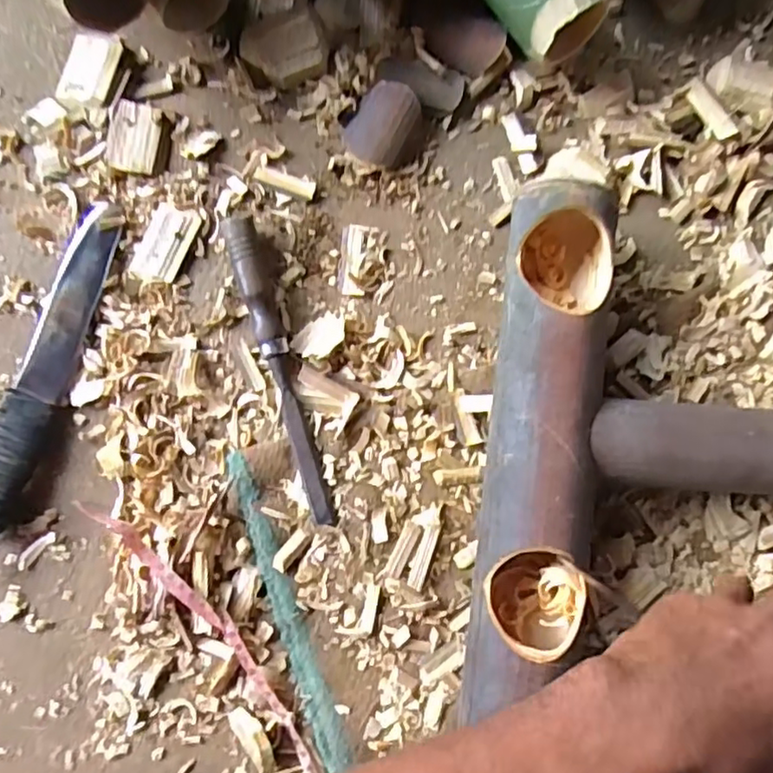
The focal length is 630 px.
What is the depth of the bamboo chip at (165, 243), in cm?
49.5
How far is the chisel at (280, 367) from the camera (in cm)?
47.6
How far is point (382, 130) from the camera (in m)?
0.49
